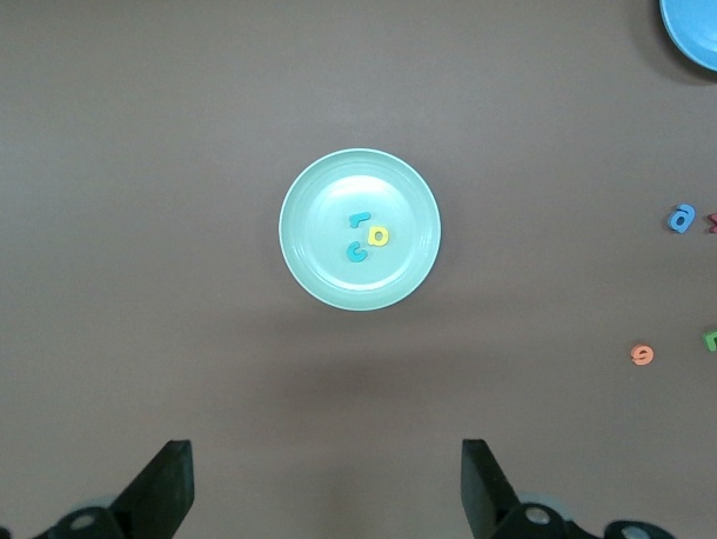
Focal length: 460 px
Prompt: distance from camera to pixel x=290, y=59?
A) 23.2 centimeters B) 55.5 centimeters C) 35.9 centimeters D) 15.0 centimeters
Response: B

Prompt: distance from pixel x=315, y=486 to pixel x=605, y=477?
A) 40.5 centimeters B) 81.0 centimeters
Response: A

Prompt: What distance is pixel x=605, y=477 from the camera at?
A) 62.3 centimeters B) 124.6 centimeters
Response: A

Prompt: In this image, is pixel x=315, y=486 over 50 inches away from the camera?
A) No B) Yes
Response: A

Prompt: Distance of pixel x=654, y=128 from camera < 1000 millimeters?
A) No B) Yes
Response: B

